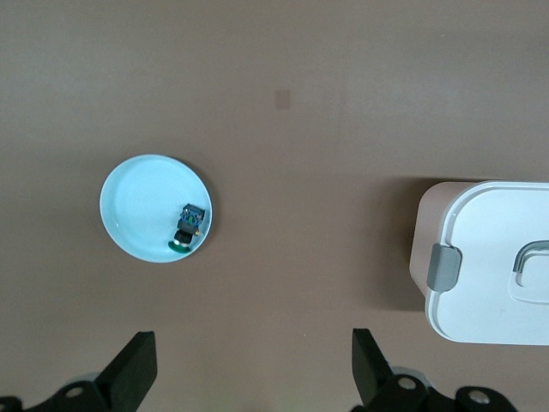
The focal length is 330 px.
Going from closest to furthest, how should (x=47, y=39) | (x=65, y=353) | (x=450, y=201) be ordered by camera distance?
(x=450, y=201)
(x=47, y=39)
(x=65, y=353)

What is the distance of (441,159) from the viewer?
557 mm

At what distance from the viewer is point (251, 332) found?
0.636 metres

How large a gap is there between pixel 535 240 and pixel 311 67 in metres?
0.396

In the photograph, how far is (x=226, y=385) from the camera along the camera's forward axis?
667 mm

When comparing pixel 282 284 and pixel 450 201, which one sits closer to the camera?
pixel 450 201

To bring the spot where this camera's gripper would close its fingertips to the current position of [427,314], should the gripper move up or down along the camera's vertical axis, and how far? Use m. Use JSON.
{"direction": "down", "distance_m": 0.087}

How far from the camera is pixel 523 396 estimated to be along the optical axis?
68.8cm

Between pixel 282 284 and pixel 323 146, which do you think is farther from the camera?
pixel 282 284

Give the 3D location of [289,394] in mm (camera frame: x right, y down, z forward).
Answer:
(25, 378, 676)

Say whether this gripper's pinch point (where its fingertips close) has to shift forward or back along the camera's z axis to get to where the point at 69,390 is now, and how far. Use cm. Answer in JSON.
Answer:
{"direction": "back", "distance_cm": 6.2}

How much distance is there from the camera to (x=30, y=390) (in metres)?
0.658

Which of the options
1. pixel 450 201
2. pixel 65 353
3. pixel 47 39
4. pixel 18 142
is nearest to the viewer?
pixel 450 201

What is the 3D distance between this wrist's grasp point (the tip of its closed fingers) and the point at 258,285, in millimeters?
453

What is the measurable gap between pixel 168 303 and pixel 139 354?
520mm

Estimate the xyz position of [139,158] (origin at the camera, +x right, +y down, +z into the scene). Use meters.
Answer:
(-0.221, -0.082, 0.532)

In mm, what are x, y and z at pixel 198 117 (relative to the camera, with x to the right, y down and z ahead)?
(-126, -149, 533)

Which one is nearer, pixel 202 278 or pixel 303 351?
pixel 202 278

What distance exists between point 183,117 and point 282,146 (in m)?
0.167

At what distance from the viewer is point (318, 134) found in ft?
1.782

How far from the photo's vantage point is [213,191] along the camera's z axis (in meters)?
0.565

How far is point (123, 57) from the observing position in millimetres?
507

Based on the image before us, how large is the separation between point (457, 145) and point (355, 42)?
0.239 m

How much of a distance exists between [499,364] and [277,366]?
0.449 m

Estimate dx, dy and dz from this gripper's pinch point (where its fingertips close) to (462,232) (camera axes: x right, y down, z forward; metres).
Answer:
(0.250, -0.033, 0.262)

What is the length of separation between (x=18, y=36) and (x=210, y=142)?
0.322m

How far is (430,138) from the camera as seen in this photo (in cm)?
54.8
